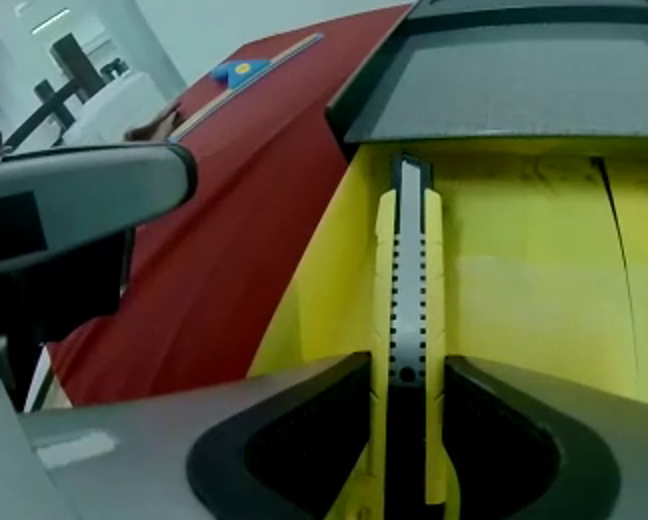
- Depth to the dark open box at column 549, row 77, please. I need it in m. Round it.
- 0.11 m from the camera.
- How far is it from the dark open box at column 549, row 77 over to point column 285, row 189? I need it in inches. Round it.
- Straight line: 8 in.
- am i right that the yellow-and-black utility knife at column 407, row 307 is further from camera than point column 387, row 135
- No
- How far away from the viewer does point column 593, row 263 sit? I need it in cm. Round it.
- The depth is 10 cm.
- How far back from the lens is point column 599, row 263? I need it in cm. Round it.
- 9 cm.
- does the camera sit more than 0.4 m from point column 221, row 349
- No
